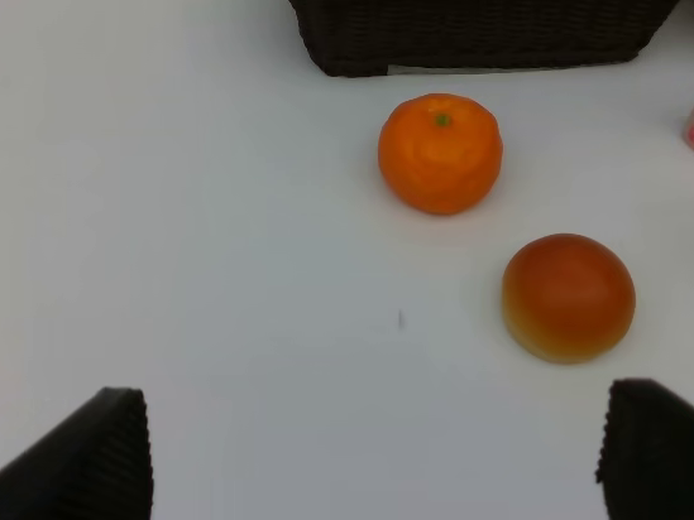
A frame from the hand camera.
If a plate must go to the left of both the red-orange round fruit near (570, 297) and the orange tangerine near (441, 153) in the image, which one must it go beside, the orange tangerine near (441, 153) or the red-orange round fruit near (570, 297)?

the orange tangerine

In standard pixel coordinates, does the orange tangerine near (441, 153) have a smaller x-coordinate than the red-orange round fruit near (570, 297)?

yes

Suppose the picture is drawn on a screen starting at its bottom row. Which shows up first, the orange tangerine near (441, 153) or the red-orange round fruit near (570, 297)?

the red-orange round fruit

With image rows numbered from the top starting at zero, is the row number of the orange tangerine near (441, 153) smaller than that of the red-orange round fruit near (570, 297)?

yes

